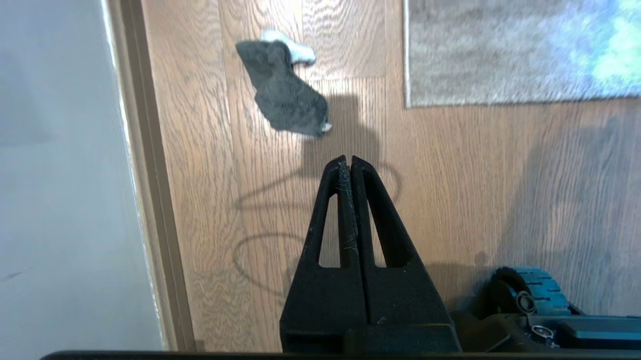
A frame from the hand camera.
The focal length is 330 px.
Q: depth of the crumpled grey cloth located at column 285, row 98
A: 0.450 meters
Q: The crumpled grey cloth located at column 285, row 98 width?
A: 0.069 meters
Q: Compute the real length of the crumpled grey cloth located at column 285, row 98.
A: 0.171 meters
